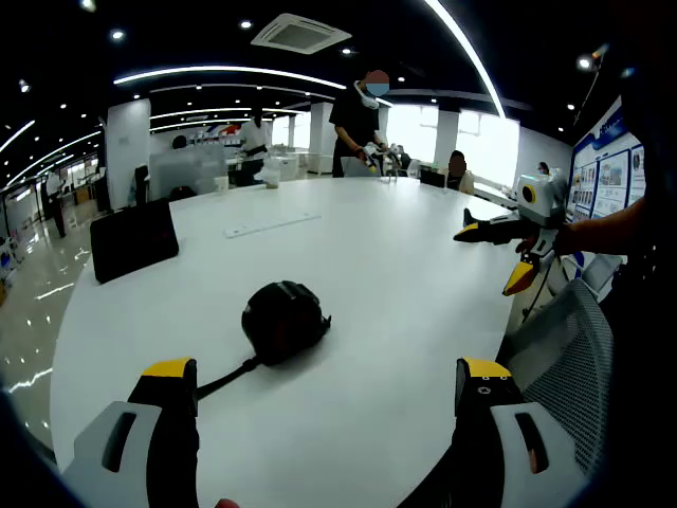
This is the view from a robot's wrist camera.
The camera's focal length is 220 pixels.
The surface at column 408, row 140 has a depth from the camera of 5.293 meters.
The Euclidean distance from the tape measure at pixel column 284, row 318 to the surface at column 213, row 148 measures 1.214 meters.
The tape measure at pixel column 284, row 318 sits 0.206 meters from the camera.
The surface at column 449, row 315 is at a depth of 0.325 meters.
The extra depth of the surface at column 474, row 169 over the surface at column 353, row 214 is 3.401 meters.
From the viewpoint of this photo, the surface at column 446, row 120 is 4.205 meters away.
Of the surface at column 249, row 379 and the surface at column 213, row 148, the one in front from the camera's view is the surface at column 249, row 379.
